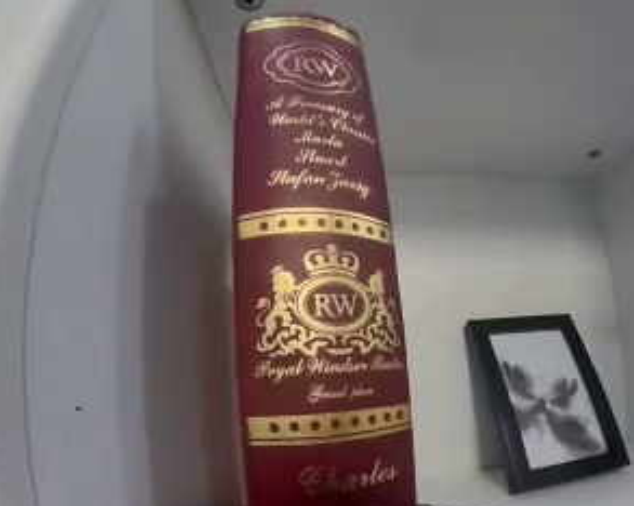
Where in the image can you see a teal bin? This image doesn't seem to have a teal bin in it.
